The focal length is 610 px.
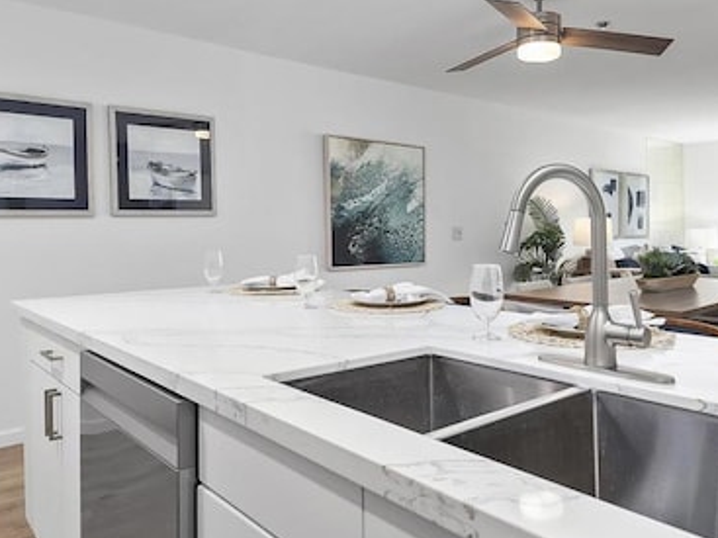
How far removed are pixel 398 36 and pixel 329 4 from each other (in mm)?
663

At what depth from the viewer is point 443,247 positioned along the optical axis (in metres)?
5.53

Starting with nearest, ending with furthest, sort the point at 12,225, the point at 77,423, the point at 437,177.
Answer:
the point at 77,423 → the point at 12,225 → the point at 437,177

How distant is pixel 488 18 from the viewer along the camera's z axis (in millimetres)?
3420

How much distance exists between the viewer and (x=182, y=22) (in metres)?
3.57

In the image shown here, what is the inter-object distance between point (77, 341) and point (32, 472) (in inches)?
31.1

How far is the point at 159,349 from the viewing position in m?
1.34

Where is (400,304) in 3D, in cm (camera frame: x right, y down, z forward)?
(12, 10, 180)

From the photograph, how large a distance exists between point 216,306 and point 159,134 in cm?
214

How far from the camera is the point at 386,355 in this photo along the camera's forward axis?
1.26 meters

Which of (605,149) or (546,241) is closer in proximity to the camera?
(546,241)

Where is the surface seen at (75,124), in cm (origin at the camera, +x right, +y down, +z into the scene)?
(-157, -81, 348)

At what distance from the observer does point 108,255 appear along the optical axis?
3.66 m

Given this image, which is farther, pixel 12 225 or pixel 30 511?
pixel 12 225

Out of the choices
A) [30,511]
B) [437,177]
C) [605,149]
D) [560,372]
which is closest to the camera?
[560,372]

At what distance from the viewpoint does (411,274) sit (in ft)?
17.3

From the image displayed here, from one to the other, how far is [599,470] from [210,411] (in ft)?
2.14

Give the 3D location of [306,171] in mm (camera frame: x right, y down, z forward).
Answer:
(-380, -730, 4521)

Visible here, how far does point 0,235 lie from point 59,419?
1951 millimetres

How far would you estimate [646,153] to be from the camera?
26.4 ft

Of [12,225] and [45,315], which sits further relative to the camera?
[12,225]

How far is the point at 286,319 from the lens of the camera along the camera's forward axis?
1695 millimetres

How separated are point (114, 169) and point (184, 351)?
2.65m
